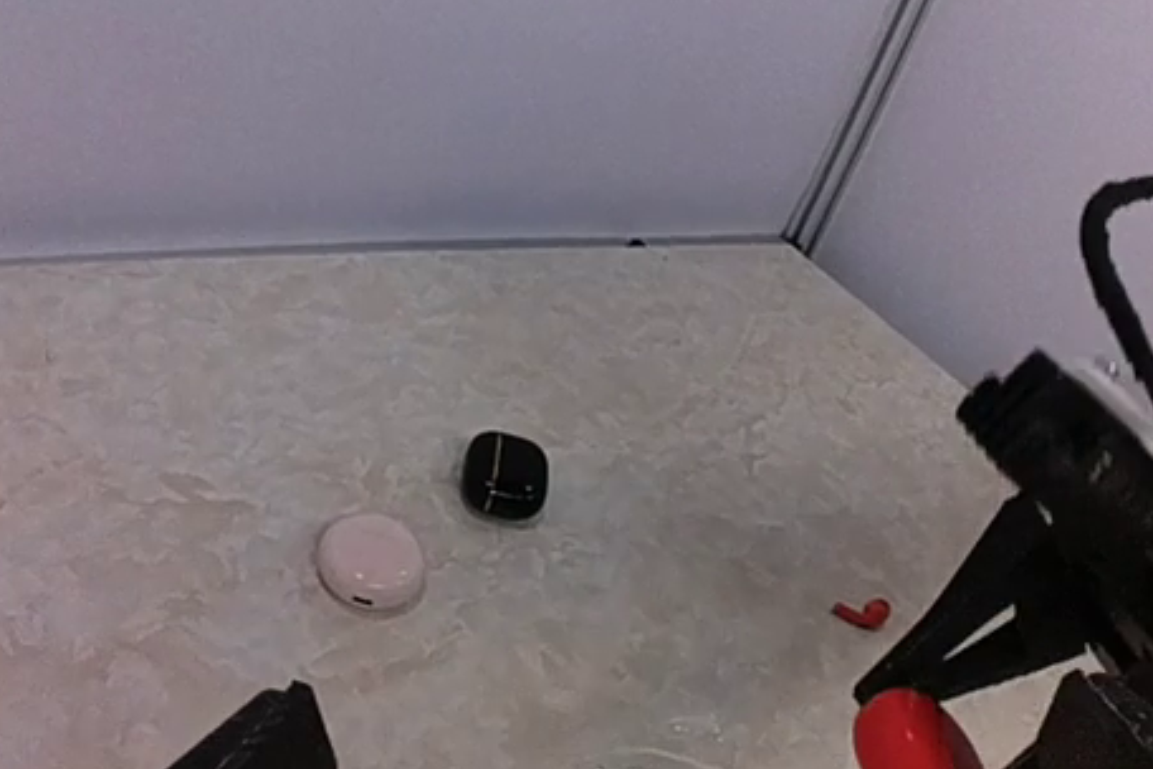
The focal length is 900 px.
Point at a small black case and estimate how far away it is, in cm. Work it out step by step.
Pixel: (504, 469)
Edges: (462, 471), (548, 482)
Size in the image = √((548 − 462)² + (482 − 471)²) = 87 px
Physical size ≈ 4.5 cm
Depth = focal length × physical size / size in the image = 900 × 4.5 / 87 = 46.6 cm
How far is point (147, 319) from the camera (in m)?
0.46
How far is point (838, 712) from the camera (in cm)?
41.1
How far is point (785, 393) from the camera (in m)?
0.67
